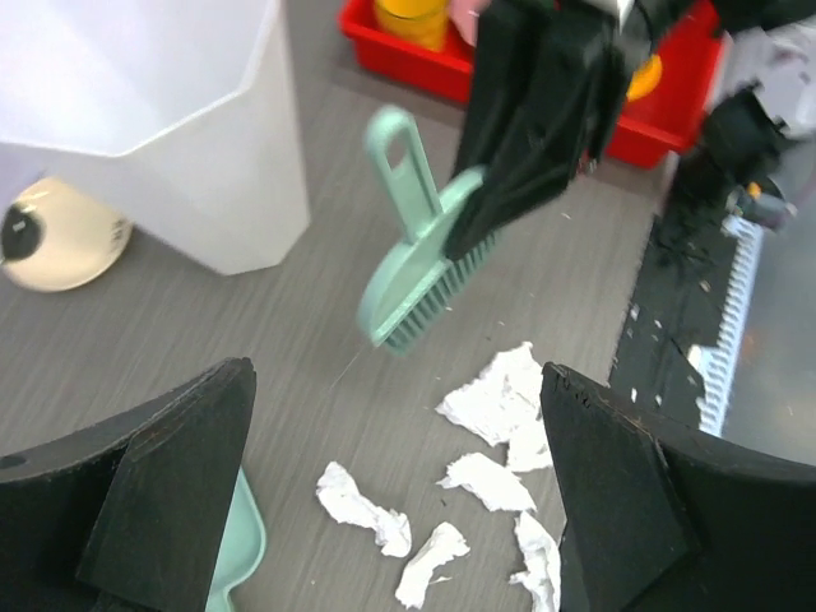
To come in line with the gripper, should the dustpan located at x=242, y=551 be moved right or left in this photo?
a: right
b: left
a: right
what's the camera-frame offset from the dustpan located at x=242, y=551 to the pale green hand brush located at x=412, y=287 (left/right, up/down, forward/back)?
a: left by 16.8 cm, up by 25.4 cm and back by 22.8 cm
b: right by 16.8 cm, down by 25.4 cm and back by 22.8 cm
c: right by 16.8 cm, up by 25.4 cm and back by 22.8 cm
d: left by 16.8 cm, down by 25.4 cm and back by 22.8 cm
c: right by 16.8 cm, up by 25.4 cm and back by 22.8 cm
